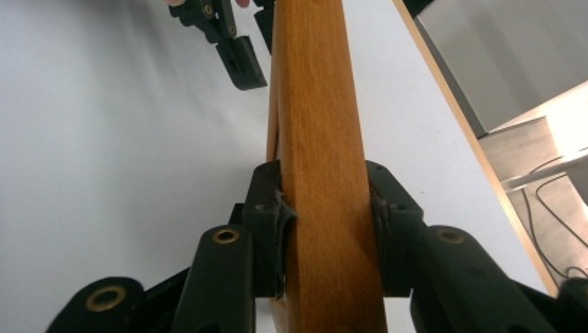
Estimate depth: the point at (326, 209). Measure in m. around 0.080 m
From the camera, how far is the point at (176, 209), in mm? around 220 mm
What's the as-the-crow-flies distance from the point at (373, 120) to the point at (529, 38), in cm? around 151.2 cm
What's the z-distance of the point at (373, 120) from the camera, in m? around 0.351 m
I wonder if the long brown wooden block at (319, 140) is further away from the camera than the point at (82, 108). no
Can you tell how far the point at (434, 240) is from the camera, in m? around 0.071 m
